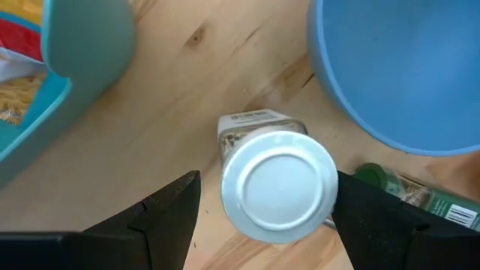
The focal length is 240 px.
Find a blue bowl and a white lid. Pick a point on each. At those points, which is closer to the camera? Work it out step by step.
Blue bowl: at (394, 48), depth ≈ 18.3 cm
White lid: at (279, 176), depth ≈ 8.8 cm
Depths: 8.8 < 18.3
Closer to the camera: white lid
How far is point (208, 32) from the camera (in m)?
0.177
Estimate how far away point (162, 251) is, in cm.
6.8
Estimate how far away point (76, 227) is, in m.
0.195
